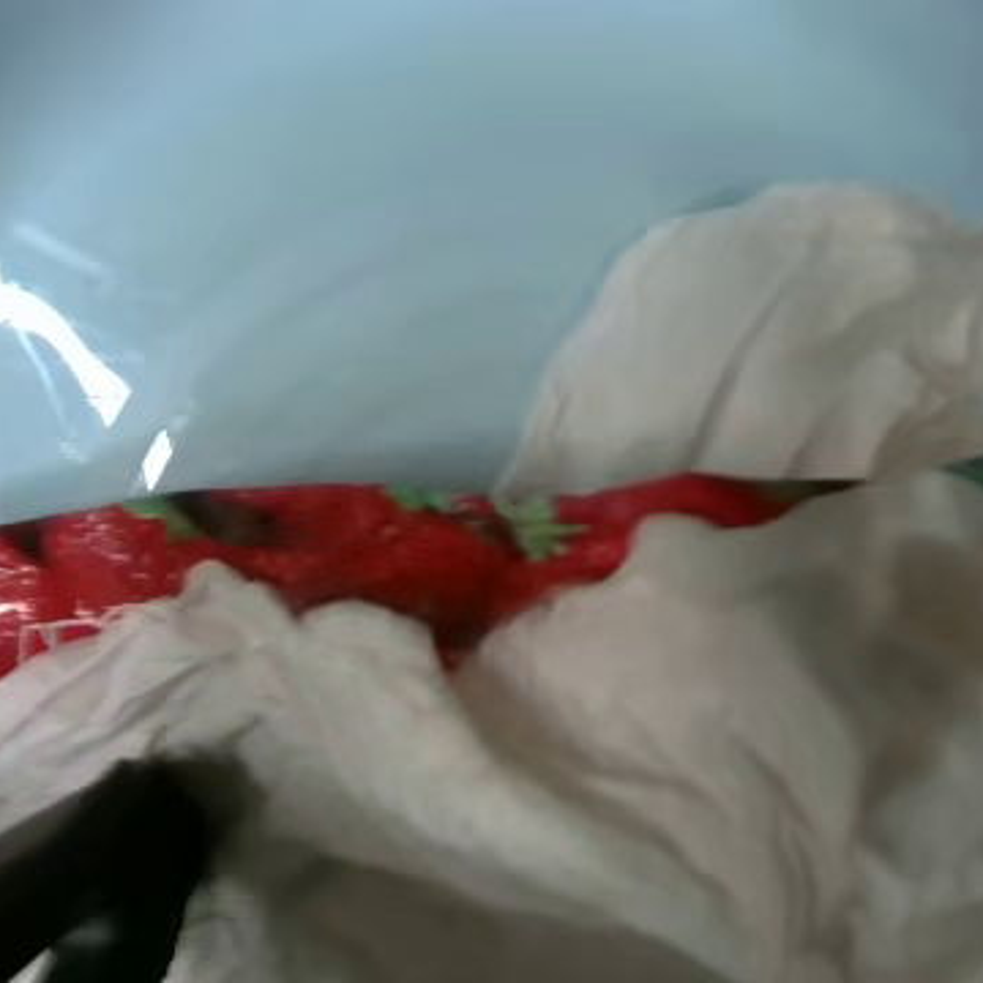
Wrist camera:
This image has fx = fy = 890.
How far must the end effector move forward until its tips are level with the plate at (176, 244)?
About 26 mm
L/R offset to the plate at (176, 244) from the tips?
Left: 45 mm
in my own camera frame should I move up or down so I'm pointing straight at the plate at (176, 244)
Up
